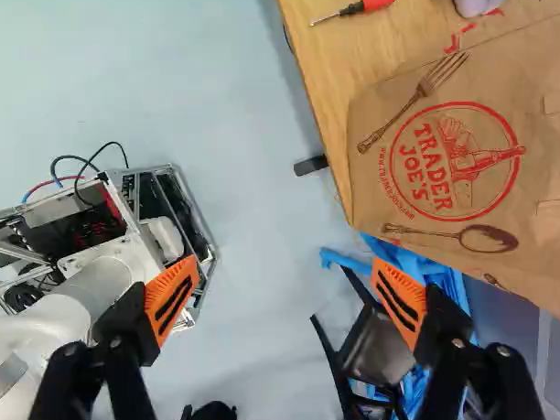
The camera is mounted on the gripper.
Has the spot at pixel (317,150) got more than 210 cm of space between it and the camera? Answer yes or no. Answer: no
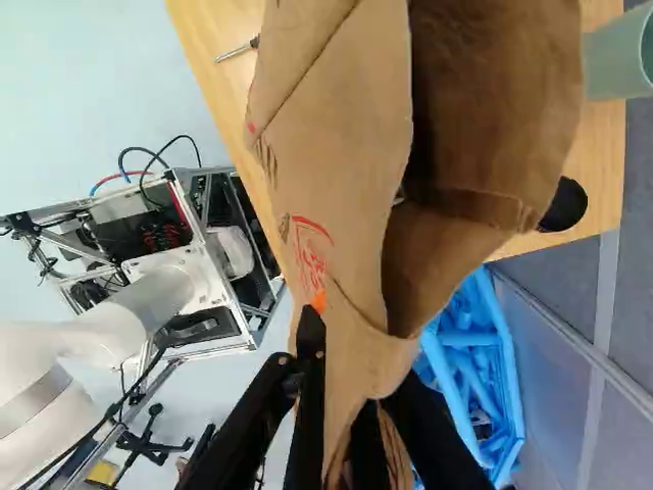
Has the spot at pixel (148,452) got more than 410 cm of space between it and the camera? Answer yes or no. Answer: no
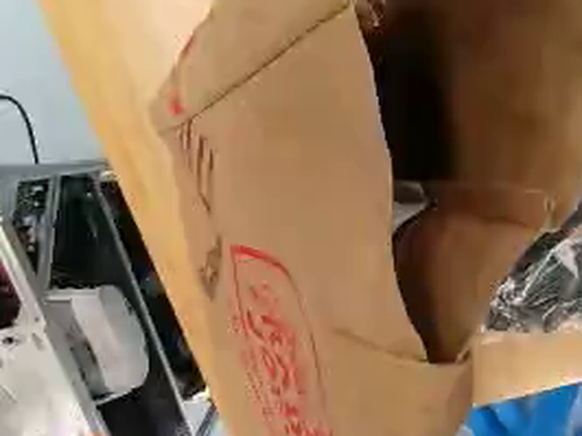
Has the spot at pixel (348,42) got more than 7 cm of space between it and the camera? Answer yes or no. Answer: yes
